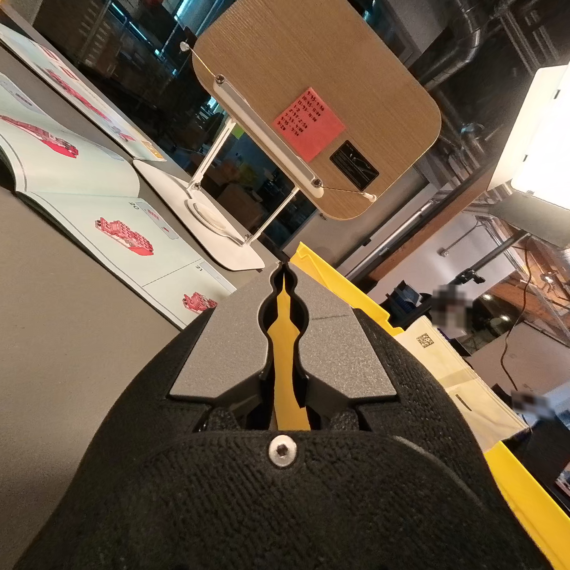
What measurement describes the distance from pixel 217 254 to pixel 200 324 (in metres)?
0.261

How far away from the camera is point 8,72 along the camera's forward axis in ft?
0.885

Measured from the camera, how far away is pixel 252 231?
3205mm

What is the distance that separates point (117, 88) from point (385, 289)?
5.001 m

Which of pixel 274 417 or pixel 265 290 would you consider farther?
pixel 274 417

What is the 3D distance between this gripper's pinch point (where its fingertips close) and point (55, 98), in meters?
0.406

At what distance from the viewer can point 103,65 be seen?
9.379 feet

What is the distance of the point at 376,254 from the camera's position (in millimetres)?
4095

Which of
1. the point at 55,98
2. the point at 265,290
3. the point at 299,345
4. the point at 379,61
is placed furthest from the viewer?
the point at 379,61

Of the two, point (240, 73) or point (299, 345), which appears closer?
point (299, 345)

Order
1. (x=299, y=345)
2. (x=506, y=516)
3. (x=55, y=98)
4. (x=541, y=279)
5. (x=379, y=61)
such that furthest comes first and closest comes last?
(x=541, y=279) > (x=379, y=61) > (x=55, y=98) > (x=299, y=345) > (x=506, y=516)

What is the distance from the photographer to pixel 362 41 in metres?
0.350

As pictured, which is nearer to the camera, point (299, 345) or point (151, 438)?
point (151, 438)

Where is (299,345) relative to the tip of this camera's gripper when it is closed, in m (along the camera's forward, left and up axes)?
(-0.073, -0.005, -0.034)

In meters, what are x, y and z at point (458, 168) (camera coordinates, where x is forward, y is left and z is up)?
(3.400, -2.472, 1.661)

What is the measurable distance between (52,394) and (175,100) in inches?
169.68

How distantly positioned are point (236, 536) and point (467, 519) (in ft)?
0.129

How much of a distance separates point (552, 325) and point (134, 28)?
336.24 inches

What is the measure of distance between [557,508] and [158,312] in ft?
1.158

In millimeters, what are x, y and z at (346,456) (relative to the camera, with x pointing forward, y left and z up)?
(49, -13, -35)

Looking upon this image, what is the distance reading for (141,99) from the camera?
342.0 centimetres

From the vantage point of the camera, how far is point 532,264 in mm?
4243

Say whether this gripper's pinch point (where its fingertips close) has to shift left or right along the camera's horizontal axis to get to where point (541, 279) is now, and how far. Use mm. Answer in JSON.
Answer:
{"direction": "right", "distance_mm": 4643}

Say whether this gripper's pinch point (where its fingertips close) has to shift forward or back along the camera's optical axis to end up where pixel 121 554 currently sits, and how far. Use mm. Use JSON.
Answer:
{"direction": "back", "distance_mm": 115}

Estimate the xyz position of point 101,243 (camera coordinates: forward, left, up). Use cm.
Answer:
(18.9, 14.5, 3.2)

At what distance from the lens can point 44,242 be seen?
15.6 cm

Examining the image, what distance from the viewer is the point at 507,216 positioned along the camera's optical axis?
0.599 metres
